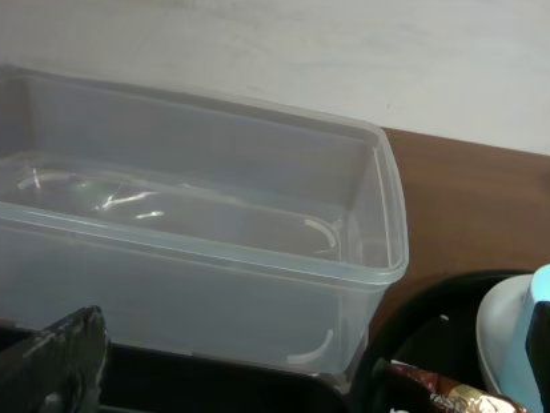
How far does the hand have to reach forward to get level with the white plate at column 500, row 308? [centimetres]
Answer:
18.2
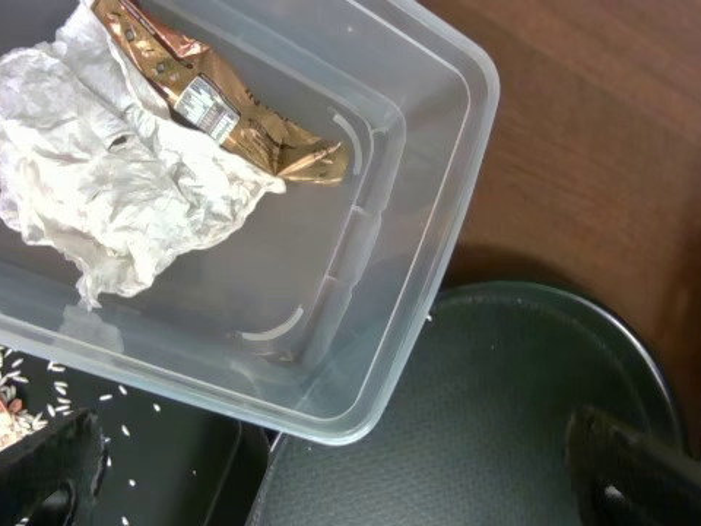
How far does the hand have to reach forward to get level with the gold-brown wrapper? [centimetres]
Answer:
18.9
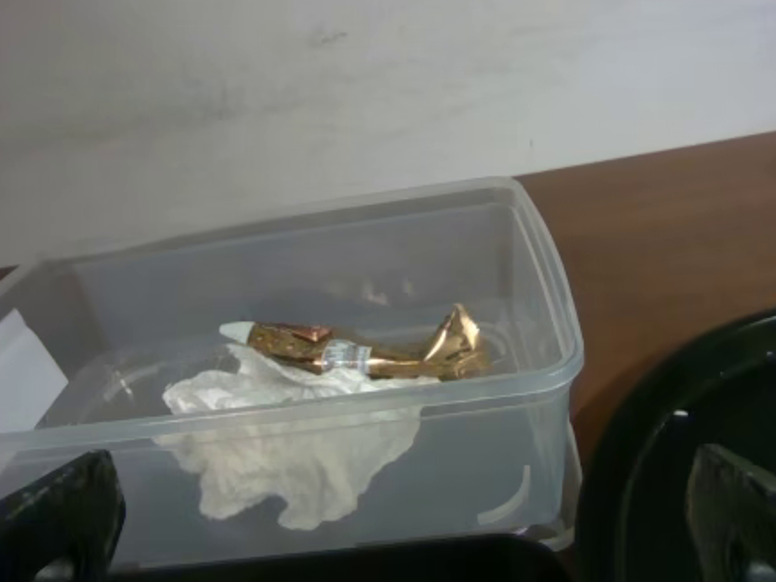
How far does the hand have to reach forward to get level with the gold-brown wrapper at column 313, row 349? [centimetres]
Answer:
23.4
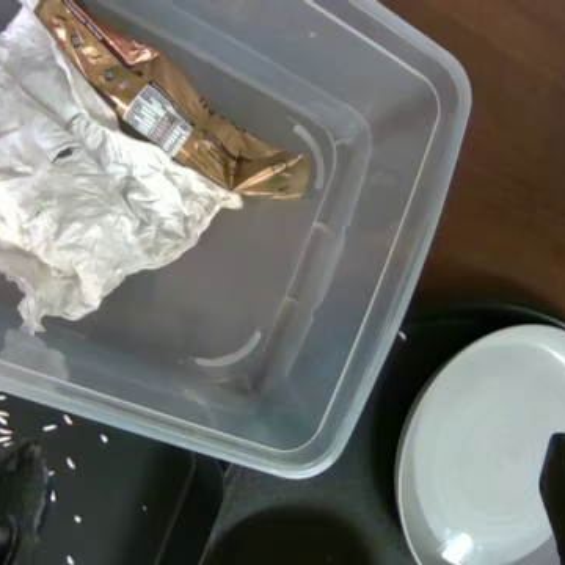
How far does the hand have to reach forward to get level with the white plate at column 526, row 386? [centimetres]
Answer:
21.4
